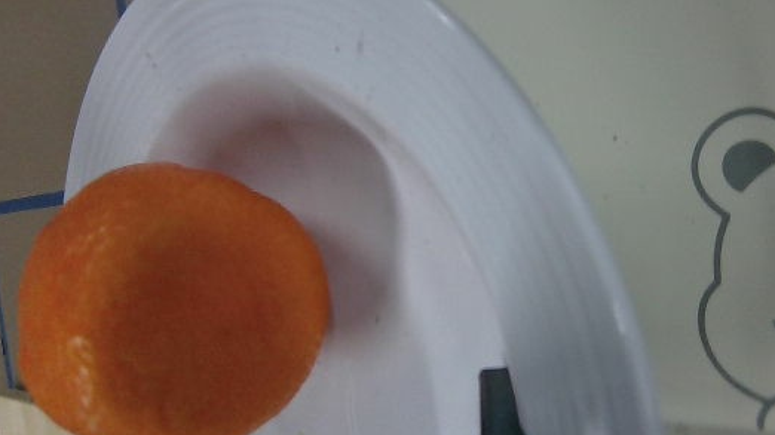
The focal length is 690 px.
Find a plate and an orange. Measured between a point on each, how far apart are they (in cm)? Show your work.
Plate: at (278, 61), depth ≈ 16.1 cm
Orange: at (175, 294), depth ≈ 16.2 cm
Gap across the image ≈ 6.0 cm
Depth gap = 16.2 − 16.1 = 0.1 cm
Distance = √(gap across the image² + depth gap²) = √(6.0² + 0.1²) = 6.0 cm
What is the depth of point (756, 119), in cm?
21.1
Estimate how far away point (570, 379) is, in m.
0.125
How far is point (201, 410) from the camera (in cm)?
16.2
